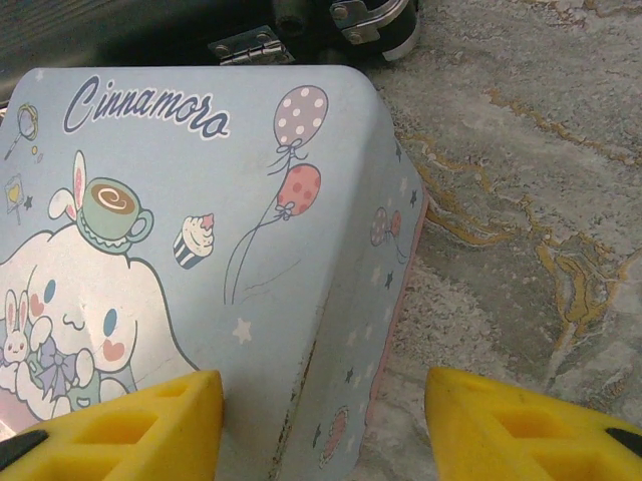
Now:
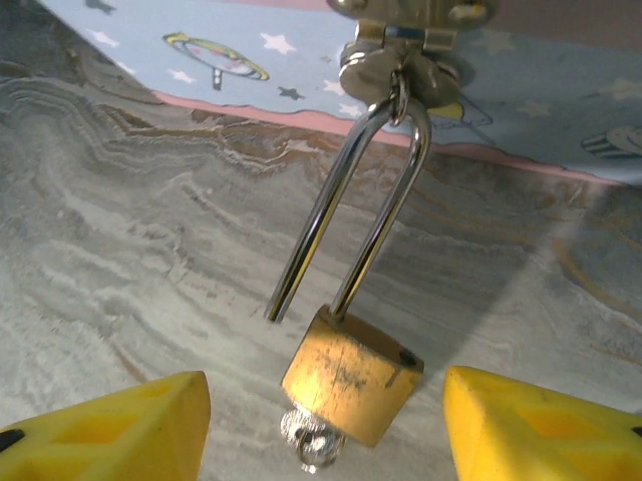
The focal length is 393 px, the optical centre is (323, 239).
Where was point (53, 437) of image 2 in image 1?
on the gripper
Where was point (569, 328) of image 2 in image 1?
out of view
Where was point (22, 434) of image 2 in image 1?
on the gripper
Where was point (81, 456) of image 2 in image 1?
on the gripper
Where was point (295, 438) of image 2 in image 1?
out of view
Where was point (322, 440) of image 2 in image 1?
out of view
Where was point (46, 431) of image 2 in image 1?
on the gripper
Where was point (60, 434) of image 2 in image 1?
on the gripper
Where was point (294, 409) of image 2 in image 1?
out of view
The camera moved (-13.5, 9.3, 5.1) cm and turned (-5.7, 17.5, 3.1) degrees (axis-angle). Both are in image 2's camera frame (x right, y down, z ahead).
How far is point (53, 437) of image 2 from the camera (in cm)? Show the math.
Same point in image 1: it moves with the camera, so can't triangulate
Depth by eye ≈ 6.4 cm
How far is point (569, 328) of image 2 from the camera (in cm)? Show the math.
Same point in image 1: out of view, so can't triangulate
Depth by eye ≈ 10.5 cm
